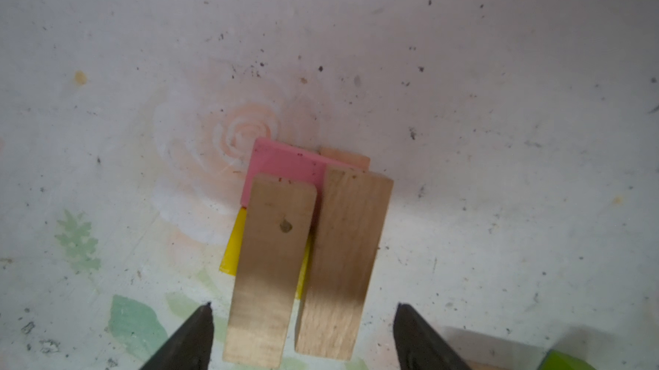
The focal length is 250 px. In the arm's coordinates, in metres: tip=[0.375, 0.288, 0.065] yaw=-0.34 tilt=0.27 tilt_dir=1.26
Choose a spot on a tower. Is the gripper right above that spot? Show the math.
Tower: at (339, 250)
Going straight down, the gripper lands at: (301, 303)
Offset right in the image ≈ 0.014 m
Offset up in the image ≈ 0.022 m
Image right, in the arm's axes = (cos(yaw), sin(yaw)) = (cos(-0.34), sin(-0.34)) = (0.943, -0.333)
Image up, in the arm's axes = (-sin(yaw), cos(yaw)) = (0.333, 0.943)
Move = offset right × image right + offset up × image up = 0.014 × (0.943, -0.333) + 0.022 × (0.333, 0.943) = (0.021, 0.016) m
New position = tip + move = (0.375, 0.288) + (0.021, 0.016) = (0.396, 0.304) m
Length of the move = √(0.021² + 0.016²) = 0.026 m
Lined up (within 0.02 m)? 0.026 ≥ 0.02, so no
